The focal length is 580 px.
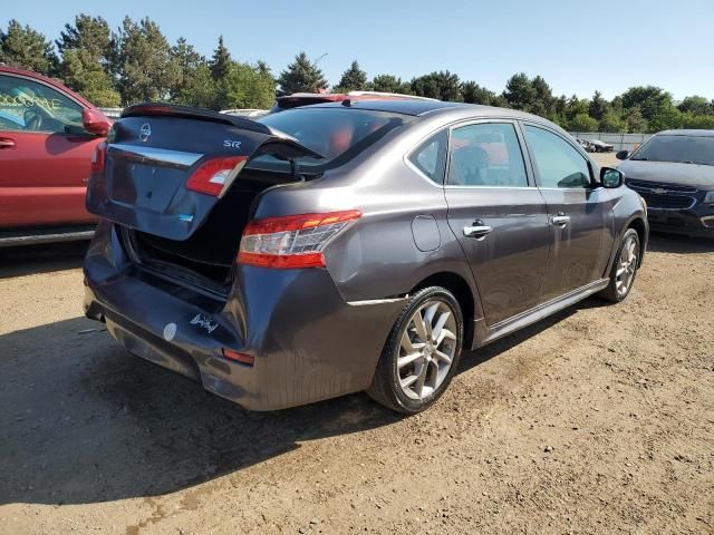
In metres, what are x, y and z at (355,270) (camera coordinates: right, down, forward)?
(-0.01, 0.01, 2.57)

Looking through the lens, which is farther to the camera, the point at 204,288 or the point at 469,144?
the point at 469,144

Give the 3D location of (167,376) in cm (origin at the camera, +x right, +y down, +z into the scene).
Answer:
(-111, 64, 340)

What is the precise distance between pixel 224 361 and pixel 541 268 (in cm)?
227

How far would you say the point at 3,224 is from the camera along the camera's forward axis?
5.03 metres

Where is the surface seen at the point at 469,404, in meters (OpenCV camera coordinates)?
(0.65, 0.79, 3.36)

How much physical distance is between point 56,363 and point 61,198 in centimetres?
232

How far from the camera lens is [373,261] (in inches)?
104

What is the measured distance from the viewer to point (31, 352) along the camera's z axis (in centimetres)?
368

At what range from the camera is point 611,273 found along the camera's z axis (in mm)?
5035

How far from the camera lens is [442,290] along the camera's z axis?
3.06 metres

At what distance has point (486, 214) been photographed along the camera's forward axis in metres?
3.30

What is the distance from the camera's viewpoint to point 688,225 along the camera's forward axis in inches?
311

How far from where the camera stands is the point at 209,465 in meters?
2.65

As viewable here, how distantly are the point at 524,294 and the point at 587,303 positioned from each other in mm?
1940

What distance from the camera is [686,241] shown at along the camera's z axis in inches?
341

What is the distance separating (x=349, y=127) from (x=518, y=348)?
2082 mm

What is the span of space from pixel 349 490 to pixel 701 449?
1.90 meters

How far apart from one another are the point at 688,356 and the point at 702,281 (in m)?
2.53

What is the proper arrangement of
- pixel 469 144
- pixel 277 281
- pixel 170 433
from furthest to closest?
pixel 469 144
pixel 170 433
pixel 277 281

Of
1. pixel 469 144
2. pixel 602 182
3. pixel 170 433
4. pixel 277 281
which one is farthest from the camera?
pixel 602 182

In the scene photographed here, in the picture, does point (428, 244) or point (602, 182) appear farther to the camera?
point (602, 182)

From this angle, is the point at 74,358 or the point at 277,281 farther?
the point at 74,358
